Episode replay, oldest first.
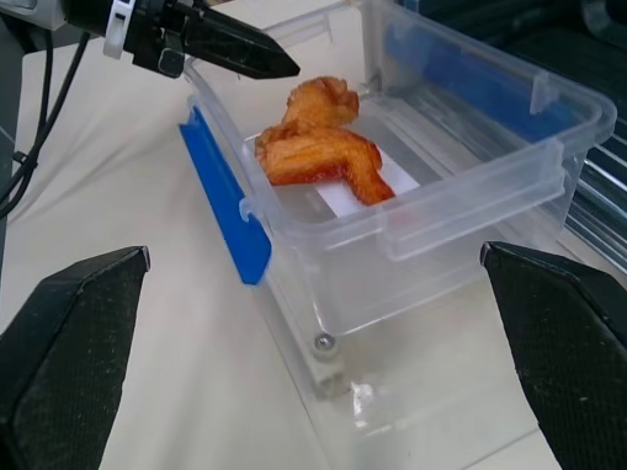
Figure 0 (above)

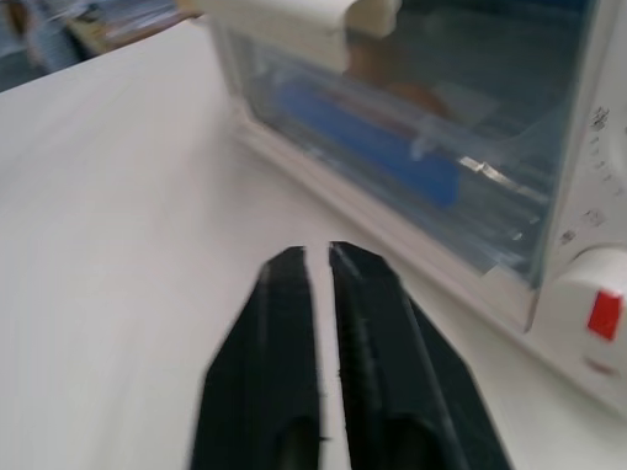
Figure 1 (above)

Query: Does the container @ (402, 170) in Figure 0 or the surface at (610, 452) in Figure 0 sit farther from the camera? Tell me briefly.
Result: The more distant is the container @ (402, 170) in Figure 0.
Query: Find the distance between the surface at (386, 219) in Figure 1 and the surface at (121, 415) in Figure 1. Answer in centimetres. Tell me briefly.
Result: Roughly 17.3 cm.
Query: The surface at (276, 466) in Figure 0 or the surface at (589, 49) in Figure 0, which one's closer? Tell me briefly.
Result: The surface at (276, 466) in Figure 0, it seems.
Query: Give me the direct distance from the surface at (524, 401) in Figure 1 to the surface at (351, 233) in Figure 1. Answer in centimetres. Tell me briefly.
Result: Approximately 14.2 cm.
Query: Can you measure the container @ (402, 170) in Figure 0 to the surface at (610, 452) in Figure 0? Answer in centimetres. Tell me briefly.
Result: I get 25.7 cm.
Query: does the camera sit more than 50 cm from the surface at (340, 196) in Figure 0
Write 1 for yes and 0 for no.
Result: 0
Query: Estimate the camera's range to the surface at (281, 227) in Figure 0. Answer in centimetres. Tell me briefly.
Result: Looks like 17.4 cm.
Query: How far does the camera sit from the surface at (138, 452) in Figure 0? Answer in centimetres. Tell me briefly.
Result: I'd say 23.1 cm.
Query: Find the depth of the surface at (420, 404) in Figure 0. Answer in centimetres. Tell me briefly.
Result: Its depth is about 22.9 cm.
